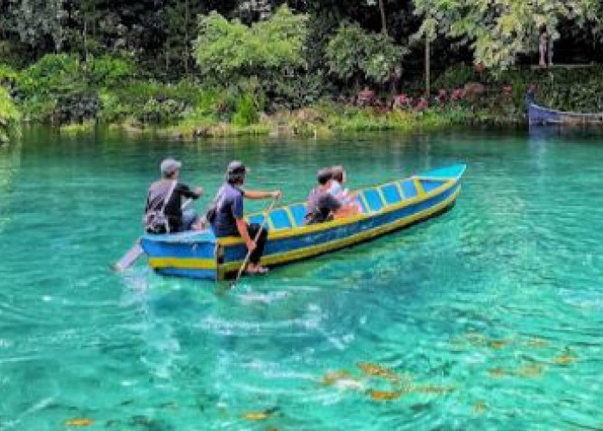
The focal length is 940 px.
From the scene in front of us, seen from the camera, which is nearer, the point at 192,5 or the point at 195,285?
the point at 195,285

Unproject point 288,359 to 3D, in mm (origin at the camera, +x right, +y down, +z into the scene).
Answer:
(-126, 1358, 8836)

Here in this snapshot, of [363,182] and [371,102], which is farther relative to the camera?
[371,102]

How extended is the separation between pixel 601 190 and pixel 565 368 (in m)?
11.4

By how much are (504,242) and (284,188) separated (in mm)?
6791

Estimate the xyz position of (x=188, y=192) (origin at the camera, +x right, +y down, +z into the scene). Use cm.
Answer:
(-146, -29, 1209)

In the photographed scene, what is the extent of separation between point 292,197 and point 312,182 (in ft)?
7.61

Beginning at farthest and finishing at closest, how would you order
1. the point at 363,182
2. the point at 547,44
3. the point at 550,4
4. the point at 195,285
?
the point at 547,44 → the point at 550,4 → the point at 363,182 → the point at 195,285

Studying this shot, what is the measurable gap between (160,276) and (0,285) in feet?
6.63

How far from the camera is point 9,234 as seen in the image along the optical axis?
15.3 meters

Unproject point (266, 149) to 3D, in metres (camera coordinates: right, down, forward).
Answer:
(-1.06, -1.99, 28.39)

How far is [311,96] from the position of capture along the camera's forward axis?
38.6m

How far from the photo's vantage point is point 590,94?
3731 centimetres

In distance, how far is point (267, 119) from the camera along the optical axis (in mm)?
35531

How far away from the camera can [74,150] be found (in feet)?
94.2

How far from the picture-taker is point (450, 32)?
33188mm

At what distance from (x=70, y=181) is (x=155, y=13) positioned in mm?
26645

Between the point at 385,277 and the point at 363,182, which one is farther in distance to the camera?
the point at 363,182

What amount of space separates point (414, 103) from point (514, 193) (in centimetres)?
2044

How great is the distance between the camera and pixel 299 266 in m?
12.7

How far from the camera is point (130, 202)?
18500 millimetres

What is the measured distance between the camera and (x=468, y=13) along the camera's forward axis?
3247 centimetres

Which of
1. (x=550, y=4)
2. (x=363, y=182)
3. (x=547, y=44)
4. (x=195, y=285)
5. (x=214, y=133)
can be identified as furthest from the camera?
(x=547, y=44)
